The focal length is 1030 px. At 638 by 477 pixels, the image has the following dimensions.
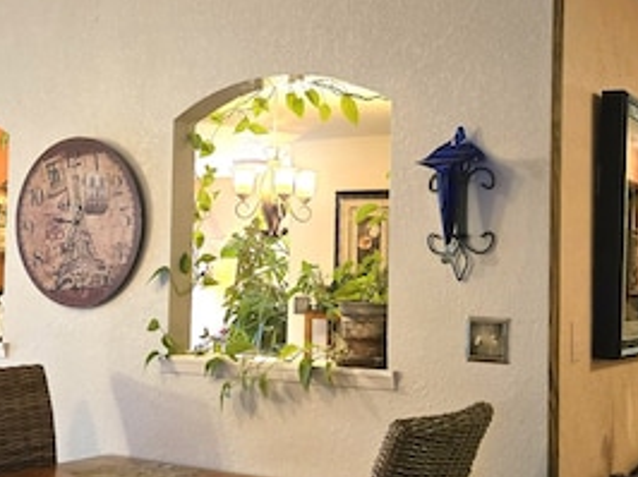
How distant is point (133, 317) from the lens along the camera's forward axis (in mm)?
3461

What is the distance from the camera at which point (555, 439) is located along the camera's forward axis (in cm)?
268

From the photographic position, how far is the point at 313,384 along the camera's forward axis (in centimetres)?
308

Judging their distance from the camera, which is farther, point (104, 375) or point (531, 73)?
point (104, 375)

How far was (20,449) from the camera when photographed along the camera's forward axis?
127 inches

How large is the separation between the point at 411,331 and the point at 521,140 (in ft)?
2.02

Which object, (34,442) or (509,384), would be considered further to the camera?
(34,442)

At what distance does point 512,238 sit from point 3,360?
2003mm

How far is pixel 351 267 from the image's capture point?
10.9 ft

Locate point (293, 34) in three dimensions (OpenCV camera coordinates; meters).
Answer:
(-0.08, -0.63, 3.18)

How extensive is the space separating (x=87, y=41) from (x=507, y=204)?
1.69 m

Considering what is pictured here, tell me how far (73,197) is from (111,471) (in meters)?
0.99

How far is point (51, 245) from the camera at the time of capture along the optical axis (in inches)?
144

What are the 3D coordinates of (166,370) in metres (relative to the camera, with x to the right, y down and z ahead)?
(-0.50, 0.43, 3.38)

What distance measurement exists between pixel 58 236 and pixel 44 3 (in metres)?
0.86

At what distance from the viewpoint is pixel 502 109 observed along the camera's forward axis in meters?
2.78

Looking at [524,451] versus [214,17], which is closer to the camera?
[524,451]

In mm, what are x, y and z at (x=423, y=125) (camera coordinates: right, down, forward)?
(291, -316, 2914)

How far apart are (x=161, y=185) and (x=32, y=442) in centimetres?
92

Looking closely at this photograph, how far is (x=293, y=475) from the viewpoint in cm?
310

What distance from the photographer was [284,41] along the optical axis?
319 cm
